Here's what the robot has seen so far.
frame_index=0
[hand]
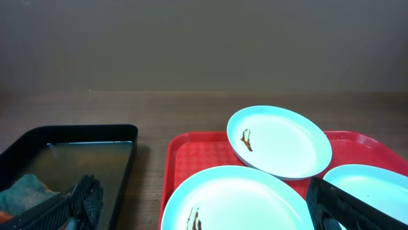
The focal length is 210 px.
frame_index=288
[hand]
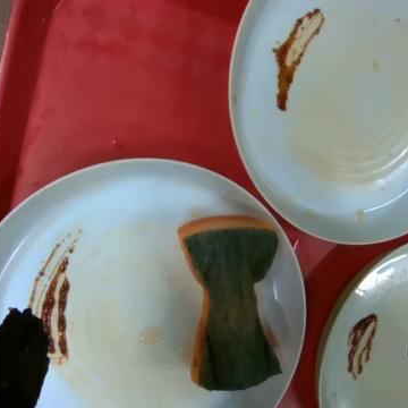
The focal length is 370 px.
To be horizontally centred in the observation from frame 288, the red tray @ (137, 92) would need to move right.
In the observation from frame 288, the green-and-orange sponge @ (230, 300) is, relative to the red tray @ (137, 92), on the right.
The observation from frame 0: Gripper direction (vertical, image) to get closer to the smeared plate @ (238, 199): down.
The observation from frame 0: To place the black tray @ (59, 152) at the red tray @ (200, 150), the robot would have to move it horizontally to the right in the image.
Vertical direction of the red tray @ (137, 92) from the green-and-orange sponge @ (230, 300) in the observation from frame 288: up
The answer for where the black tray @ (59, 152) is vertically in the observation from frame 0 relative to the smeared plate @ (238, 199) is up.
